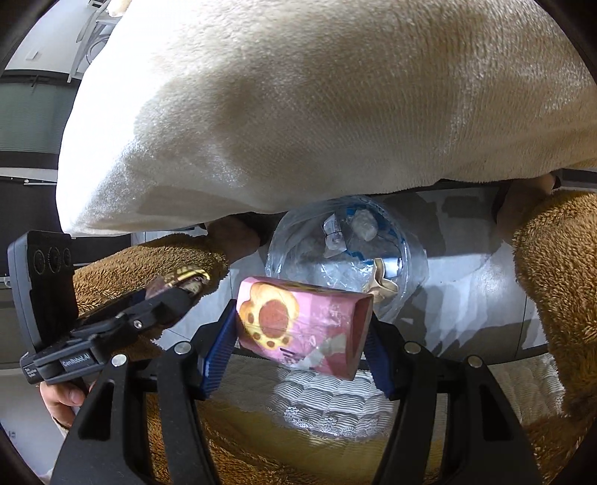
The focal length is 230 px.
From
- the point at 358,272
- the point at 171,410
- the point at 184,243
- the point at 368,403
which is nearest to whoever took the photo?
the point at 171,410

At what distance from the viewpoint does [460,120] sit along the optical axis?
0.064 metres

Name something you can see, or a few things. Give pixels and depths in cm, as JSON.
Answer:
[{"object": "pink box", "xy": [299, 328], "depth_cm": 8.6}]

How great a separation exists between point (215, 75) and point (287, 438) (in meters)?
0.354

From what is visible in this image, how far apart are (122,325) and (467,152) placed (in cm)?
21.7

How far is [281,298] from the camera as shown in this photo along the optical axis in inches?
3.67

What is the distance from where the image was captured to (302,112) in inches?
3.01

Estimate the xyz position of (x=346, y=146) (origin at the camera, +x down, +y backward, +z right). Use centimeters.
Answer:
(-4.8, -9.9, 2.4)

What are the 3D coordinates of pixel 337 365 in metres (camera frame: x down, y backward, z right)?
(0.044, -0.077, 0.016)

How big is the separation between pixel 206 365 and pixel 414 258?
31.6 cm

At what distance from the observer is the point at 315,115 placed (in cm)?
7.8

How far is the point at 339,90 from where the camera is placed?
64 mm

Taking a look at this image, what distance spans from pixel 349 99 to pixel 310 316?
8.2cm

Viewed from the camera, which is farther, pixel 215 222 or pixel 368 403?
pixel 215 222

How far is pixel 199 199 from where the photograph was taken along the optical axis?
17.2 centimetres

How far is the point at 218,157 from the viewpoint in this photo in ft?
0.349

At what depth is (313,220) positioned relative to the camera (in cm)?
45.5

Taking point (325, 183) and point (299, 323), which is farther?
point (325, 183)
